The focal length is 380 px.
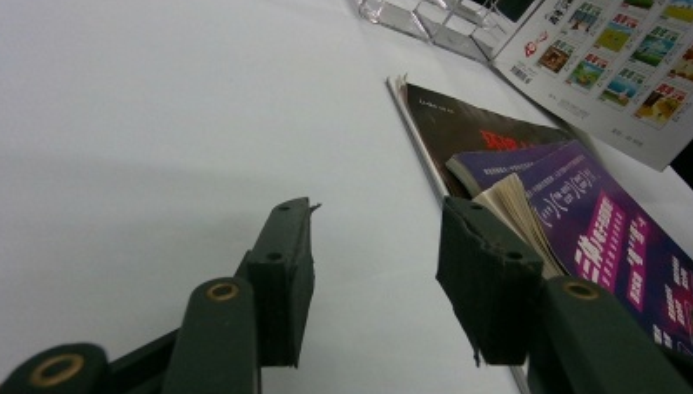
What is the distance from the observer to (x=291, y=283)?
0.233 ft

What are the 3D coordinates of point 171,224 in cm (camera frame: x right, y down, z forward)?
(-5.8, 0.9, 12.5)

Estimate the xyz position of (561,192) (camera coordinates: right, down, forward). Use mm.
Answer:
(137, -3, 240)

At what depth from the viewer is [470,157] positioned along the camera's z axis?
223 millimetres

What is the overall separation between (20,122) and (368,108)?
0.16m

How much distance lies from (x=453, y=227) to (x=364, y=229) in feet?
0.25

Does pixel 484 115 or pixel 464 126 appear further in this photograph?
pixel 484 115

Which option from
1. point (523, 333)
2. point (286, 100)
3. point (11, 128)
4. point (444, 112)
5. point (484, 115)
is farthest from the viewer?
point (484, 115)

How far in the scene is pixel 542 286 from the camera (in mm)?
70

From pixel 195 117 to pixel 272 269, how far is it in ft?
0.37

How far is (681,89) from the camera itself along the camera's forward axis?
1.014ft

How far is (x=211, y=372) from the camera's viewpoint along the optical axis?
50 mm

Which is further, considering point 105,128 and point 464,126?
point 464,126

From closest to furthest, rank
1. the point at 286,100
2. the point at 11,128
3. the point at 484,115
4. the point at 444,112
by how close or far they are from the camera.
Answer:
1. the point at 11,128
2. the point at 286,100
3. the point at 444,112
4. the point at 484,115

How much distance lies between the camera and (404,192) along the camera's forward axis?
0.643 feet

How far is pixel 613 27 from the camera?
1.118 ft

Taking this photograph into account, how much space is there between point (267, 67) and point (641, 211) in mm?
295

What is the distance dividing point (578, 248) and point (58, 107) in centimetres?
24.7

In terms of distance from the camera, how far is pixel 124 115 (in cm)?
14.2

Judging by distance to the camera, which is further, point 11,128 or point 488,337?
point 11,128

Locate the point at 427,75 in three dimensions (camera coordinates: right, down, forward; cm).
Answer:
(6.5, -9.7, 30.3)

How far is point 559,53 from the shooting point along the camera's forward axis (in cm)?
37.1
